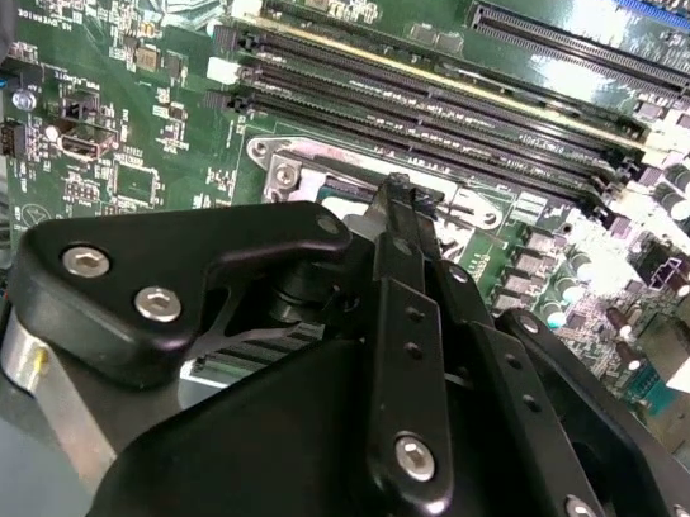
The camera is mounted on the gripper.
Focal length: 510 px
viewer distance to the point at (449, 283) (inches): 4.6
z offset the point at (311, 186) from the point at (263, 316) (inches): 3.3
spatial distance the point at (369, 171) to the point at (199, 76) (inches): 2.7
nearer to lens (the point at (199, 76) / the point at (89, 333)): point at (89, 333)
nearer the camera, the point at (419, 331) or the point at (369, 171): point at (419, 331)
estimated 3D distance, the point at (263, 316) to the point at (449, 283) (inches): 1.7
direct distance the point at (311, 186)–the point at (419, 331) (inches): 4.4
